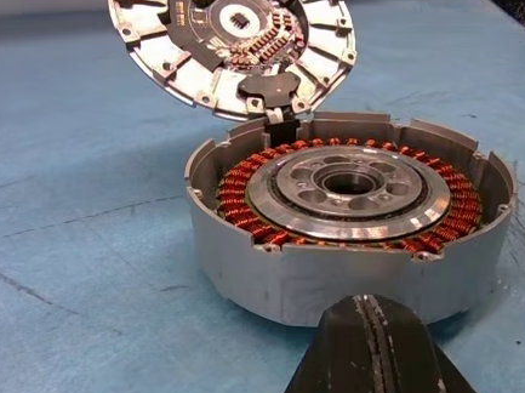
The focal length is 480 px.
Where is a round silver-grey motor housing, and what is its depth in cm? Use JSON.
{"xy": [285, 283], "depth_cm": 11.4}
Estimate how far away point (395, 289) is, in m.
0.114
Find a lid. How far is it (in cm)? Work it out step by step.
Position in the image: (245, 46)
Endpoints: (127, 47), (354, 47)
Size in pixels = 354 - 127 = 227 px
Real size ≈ 8.9 cm
Distance from the camera = focal length * real size / size in pixels = 480 * 8.9 / 227 = 18.8 cm
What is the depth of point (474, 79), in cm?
35.3
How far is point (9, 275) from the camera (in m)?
0.148
